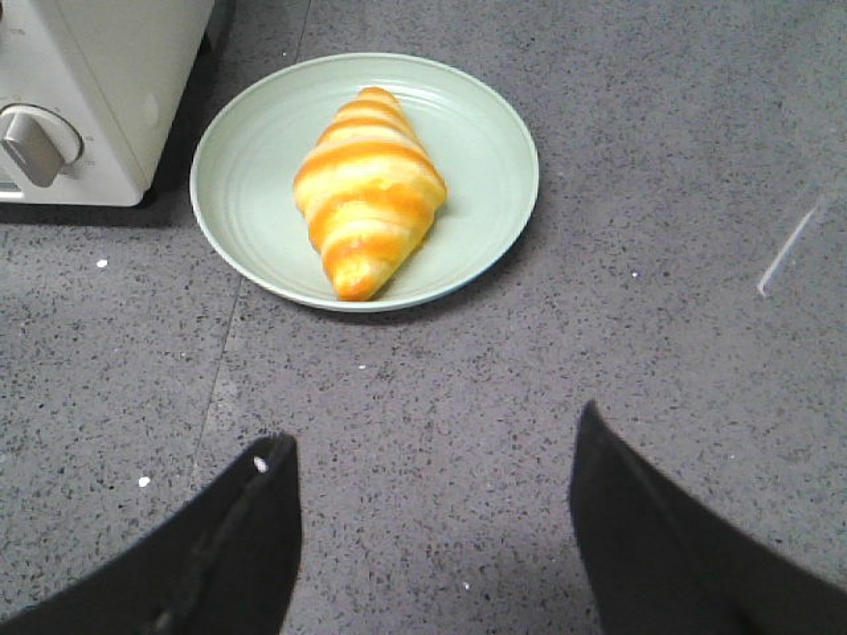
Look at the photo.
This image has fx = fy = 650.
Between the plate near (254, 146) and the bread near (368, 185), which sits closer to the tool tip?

bread

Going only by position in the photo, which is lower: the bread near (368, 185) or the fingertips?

the fingertips

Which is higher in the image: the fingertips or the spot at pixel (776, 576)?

the fingertips

